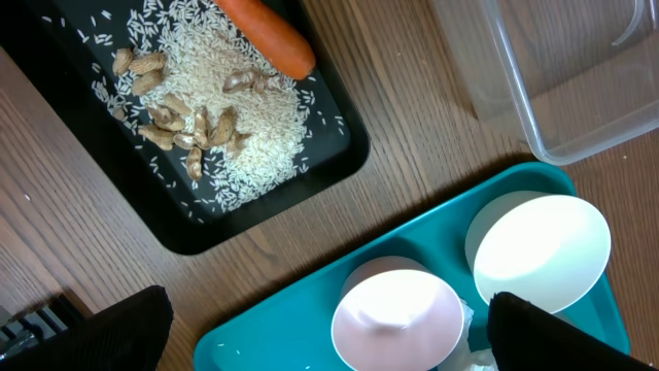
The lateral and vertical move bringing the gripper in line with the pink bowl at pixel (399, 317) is 7.2 cm to the right and 20.4 cm down.
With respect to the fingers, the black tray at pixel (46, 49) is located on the left.
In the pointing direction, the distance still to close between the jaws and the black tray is 19.2 cm.
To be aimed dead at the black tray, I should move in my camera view up.
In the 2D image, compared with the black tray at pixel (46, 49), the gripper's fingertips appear lower.
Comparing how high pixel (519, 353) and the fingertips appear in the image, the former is lower.
